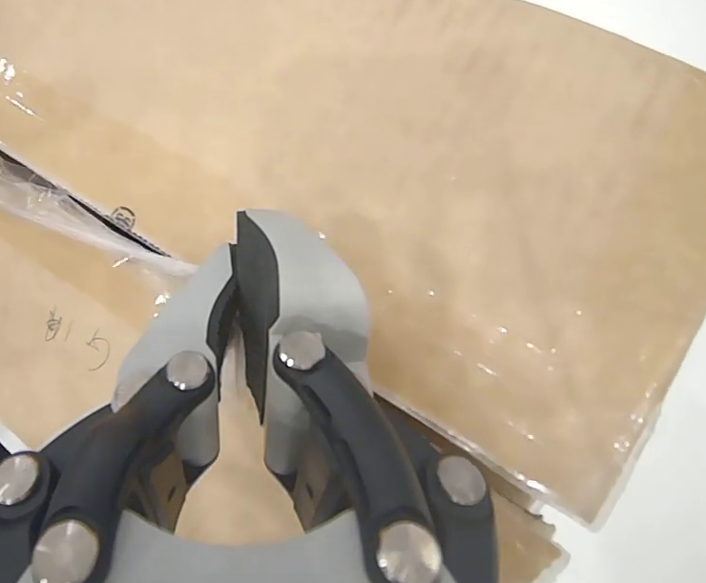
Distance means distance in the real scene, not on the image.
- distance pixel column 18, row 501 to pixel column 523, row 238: 13 cm
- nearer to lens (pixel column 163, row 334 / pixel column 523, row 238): pixel column 163, row 334
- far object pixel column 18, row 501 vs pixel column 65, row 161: pixel column 65, row 161
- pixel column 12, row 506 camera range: 6 cm
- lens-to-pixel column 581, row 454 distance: 13 cm
